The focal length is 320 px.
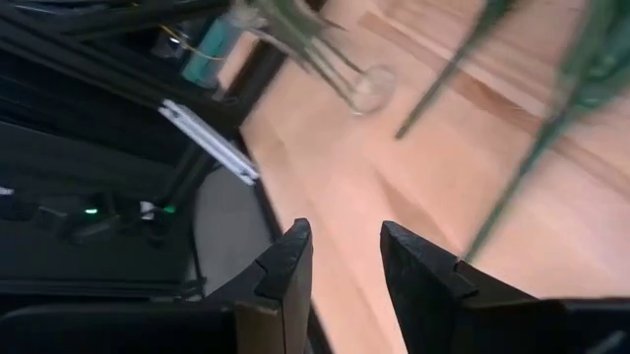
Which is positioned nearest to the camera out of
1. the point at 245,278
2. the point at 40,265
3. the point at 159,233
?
the point at 245,278

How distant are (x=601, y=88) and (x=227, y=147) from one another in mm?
368

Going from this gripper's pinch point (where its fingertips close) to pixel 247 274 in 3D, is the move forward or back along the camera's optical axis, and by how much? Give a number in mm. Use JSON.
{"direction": "back", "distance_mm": 42}

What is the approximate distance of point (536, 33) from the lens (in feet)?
0.70

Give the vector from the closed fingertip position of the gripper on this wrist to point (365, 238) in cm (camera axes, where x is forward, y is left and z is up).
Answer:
(15.8, -2.6, -3.2)

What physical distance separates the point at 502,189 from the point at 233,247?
5.924 ft

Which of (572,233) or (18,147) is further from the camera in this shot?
(18,147)

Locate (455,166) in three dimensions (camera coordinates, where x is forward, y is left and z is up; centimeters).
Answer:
(22.8, -9.6, 0.8)

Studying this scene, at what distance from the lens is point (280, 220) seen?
35.4 cm

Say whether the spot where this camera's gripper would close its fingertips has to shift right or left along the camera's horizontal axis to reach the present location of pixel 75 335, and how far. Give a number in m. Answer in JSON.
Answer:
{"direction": "left", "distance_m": 0.038}

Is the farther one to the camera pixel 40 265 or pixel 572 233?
pixel 40 265

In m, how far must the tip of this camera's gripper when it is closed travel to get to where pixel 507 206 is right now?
0.14

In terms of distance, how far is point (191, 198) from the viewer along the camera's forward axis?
533 millimetres

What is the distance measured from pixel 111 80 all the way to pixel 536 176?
0.43 m

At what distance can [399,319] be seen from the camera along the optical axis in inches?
3.49

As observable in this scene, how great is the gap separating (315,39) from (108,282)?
2.09m

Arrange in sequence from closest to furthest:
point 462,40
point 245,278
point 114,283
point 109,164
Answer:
point 245,278
point 462,40
point 114,283
point 109,164

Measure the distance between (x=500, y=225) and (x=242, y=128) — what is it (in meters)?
0.38

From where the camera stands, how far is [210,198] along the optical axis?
7.354 ft

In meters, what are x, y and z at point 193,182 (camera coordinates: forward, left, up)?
(0.513, 0.208, -0.007)

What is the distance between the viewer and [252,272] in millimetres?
68

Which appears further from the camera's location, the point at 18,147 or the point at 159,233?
the point at 18,147

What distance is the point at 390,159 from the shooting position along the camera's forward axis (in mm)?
271

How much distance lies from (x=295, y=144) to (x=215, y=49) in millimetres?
3009

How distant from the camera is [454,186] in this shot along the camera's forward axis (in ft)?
0.74

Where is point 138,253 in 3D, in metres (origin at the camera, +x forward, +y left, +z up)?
(1.969, 1.147, -0.471)

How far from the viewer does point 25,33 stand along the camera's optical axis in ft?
1.01
